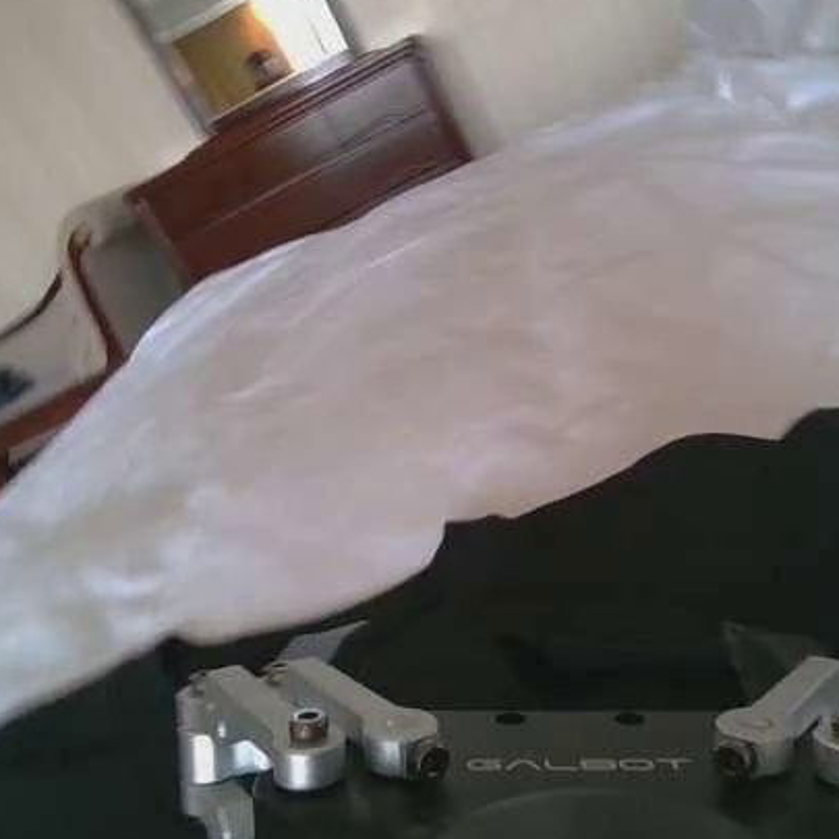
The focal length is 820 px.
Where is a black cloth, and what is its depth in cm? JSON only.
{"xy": [610, 599], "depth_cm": 31.3}
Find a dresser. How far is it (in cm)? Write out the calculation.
Position in the image: (315, 154)
Endpoints: (147, 226), (441, 97)
Apparent span = sqrt((441 - 147)**2 + (226 - 97)**2) = 321 px
Real span ~ 113.9 cm
Distance = focal length * real span / apparent span = 820 * 113.9 / 321 = 291.0 cm
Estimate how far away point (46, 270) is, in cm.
336.1
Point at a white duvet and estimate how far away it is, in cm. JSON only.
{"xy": [794, 230], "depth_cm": 50.9}
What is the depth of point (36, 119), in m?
3.110
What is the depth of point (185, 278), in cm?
297.6
